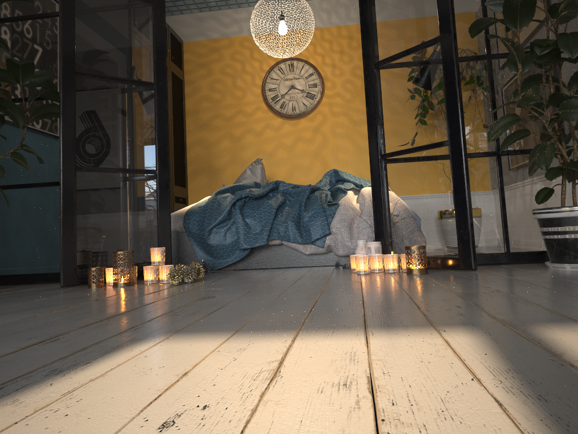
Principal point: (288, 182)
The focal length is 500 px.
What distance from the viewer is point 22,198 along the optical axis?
129 inches

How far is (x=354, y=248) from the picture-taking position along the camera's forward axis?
3274mm

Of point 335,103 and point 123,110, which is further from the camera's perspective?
point 335,103

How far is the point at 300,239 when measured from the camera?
11.0ft

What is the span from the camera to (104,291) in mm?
2445

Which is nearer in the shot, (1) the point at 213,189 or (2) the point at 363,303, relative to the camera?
(2) the point at 363,303

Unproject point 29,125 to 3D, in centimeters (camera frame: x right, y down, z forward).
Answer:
(-173, -38, 331)

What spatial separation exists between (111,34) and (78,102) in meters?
0.49

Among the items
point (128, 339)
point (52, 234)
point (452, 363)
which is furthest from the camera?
point (52, 234)

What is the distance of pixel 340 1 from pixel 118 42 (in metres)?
3.50

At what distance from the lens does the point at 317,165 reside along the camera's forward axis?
5.72 meters

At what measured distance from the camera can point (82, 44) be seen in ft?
9.54

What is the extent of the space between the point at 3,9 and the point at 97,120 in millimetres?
1285

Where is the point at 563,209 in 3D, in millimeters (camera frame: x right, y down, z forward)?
(1274, 126, 2318)

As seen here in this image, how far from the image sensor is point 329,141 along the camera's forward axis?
5723 millimetres

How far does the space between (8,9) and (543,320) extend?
370 cm

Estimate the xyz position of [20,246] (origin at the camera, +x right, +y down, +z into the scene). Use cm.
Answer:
(-174, 41, 324)

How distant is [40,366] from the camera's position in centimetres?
97

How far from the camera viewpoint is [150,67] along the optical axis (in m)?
3.16

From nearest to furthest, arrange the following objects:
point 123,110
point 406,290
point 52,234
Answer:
point 406,290 → point 123,110 → point 52,234

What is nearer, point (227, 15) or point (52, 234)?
point (52, 234)

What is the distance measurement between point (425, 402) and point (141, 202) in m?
2.60

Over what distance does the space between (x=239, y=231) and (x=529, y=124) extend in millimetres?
1932
